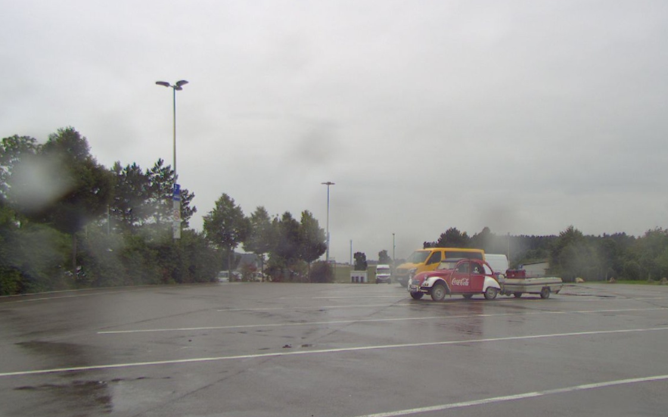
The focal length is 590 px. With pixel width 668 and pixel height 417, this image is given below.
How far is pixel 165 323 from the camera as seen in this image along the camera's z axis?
11688 millimetres

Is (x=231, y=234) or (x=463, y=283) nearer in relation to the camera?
(x=463, y=283)

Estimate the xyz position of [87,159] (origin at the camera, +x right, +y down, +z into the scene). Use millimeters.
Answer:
(-9922, -1876, 23682)

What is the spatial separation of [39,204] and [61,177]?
1.53 metres

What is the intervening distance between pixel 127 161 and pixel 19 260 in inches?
1566

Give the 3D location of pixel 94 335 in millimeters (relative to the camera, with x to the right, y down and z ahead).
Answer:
(-4244, 2153, 10175)

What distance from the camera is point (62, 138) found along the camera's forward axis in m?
23.8

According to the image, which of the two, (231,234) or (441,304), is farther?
(231,234)

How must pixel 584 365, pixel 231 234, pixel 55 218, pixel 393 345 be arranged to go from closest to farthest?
pixel 584 365, pixel 393 345, pixel 55 218, pixel 231 234

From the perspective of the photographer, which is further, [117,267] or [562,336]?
[117,267]

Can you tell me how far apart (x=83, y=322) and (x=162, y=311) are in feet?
7.33

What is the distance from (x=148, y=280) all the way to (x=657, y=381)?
80.0 ft

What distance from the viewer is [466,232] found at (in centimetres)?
5653

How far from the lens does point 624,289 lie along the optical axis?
28356mm

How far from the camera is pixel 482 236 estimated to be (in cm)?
5900

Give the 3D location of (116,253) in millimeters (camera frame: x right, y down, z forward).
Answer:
(-9714, 1957, 25955)

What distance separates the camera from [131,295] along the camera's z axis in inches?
730

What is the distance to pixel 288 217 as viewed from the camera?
161 feet

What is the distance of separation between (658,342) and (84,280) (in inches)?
810

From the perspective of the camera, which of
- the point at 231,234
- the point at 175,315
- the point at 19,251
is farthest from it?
the point at 231,234

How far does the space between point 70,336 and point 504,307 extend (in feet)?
57.7

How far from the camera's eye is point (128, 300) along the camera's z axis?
16.8 meters

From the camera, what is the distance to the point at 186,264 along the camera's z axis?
102 feet
